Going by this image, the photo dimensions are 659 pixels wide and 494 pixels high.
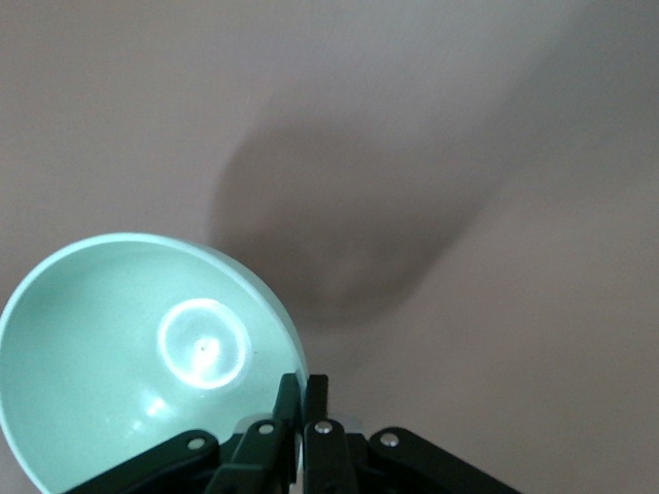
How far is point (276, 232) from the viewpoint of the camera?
0.251 meters

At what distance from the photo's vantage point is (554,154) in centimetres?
21.6

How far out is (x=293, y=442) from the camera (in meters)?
0.125

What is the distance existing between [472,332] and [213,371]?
160 mm

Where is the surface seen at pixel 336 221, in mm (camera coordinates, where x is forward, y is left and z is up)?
(244, -3, 16)

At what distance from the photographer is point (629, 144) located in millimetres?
209

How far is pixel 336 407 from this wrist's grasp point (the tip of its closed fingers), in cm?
13.4

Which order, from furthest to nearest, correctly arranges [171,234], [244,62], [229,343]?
[171,234], [244,62], [229,343]

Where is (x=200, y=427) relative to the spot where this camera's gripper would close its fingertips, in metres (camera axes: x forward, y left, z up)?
(0.034, 0.055, -0.030)

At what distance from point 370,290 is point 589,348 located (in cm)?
14.2

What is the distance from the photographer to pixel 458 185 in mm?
228

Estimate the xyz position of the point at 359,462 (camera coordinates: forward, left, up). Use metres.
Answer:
(0.108, -0.008, -0.058)

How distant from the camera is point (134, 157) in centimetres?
24.8

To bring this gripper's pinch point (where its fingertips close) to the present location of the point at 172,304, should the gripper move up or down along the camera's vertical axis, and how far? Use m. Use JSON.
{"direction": "up", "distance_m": 0.033}

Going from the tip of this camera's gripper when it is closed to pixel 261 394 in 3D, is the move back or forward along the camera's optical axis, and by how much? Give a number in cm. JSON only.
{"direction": "forward", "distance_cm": 3.1}

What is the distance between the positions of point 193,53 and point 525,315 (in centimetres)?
25.2

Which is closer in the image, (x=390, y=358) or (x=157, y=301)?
(x=157, y=301)

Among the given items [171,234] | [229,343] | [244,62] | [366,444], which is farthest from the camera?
[171,234]

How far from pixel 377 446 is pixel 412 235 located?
5.97 inches

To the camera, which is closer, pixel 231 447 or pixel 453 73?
pixel 231 447

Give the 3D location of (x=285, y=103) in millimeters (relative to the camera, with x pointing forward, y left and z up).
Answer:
(226, 26, 83)

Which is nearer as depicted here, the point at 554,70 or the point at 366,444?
the point at 366,444

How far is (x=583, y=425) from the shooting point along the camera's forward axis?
26.5 cm

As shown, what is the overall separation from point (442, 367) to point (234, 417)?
14.1 cm

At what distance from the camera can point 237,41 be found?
0.719 ft

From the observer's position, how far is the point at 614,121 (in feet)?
0.679

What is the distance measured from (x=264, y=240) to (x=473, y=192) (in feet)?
0.425
